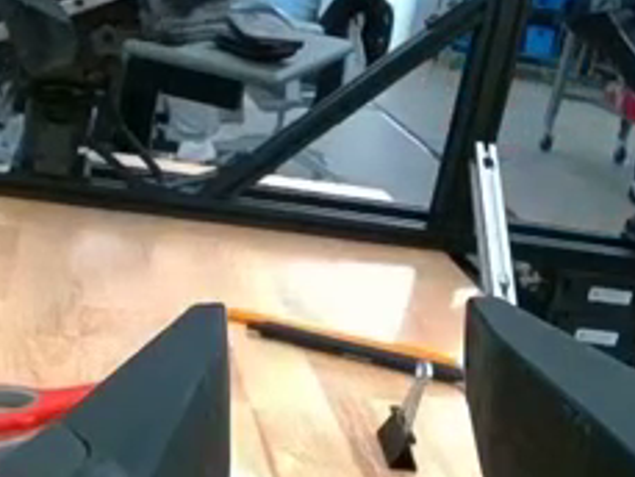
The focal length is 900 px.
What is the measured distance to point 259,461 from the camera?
448 mm

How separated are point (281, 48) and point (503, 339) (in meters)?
1.161

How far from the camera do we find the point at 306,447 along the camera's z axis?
18.40 inches

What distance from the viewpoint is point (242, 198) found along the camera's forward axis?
2.634 ft

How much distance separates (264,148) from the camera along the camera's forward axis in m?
0.779

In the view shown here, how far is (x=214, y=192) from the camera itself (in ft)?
2.561

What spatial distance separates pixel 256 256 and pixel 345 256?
0.083m

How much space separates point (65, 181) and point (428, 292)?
0.312 m

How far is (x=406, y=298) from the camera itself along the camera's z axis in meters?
0.698

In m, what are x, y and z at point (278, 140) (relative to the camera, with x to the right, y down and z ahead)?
(-0.034, -0.086, 0.775)

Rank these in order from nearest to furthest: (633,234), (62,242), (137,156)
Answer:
1. (62,242)
2. (137,156)
3. (633,234)

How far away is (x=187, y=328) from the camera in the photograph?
3.81 inches

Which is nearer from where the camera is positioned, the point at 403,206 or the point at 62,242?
the point at 62,242

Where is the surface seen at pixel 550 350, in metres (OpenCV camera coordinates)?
(0.023, 0.011, 0.091)

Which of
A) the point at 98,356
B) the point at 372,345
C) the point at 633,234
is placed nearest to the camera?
the point at 98,356

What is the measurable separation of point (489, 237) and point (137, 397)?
0.700 metres

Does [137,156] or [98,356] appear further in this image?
[137,156]

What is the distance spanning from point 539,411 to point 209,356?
0.032m

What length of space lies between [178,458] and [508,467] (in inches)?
1.46

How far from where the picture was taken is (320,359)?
1.862 feet

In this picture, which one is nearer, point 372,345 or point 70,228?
point 372,345

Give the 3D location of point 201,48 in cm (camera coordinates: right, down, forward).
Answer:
(-16.3, -26.4, 122.9)

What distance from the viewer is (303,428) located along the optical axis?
0.484 metres
